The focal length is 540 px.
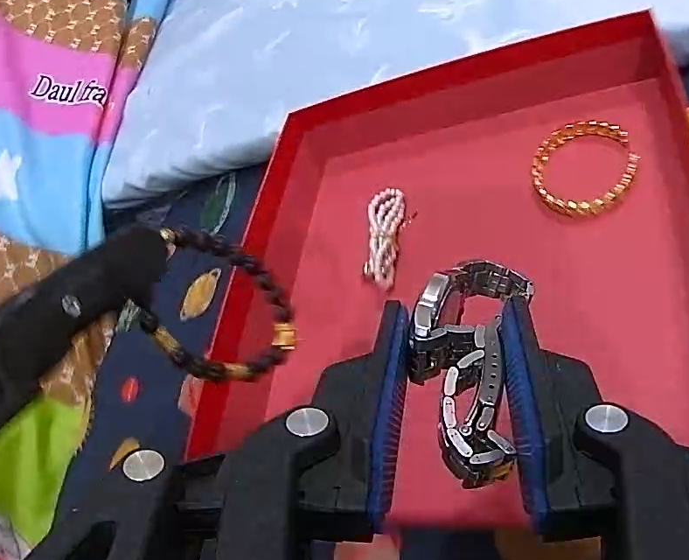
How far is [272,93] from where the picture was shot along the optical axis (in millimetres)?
406

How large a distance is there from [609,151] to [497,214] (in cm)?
7.0

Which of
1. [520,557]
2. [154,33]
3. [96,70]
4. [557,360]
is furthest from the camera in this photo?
[154,33]

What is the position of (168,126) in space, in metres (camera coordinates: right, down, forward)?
(-0.170, -0.136, 0.479)

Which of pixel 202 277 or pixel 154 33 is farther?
pixel 154 33

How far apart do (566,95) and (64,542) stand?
0.31 m

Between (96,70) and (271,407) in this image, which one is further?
(96,70)

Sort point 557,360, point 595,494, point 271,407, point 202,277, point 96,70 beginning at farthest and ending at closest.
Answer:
point 96,70 > point 202,277 > point 271,407 > point 557,360 > point 595,494

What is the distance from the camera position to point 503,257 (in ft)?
0.87

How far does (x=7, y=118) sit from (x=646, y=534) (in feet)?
2.24

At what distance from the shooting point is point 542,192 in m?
0.26

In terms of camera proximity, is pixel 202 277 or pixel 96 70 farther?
pixel 96 70

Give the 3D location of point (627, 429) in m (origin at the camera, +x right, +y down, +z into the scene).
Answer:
(0.042, 0.025, 0.074)

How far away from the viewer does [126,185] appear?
1.592 ft

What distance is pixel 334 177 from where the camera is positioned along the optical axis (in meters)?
0.37

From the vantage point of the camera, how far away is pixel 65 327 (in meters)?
0.13

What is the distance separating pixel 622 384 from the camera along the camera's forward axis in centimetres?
20.1

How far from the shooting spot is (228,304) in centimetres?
29.2

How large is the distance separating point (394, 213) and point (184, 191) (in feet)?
0.84

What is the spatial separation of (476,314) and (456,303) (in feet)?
0.33

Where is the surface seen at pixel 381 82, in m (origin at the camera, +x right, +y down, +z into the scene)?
(0.020, -0.118, 0.310)

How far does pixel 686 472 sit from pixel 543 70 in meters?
0.26

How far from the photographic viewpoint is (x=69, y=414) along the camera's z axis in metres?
0.46
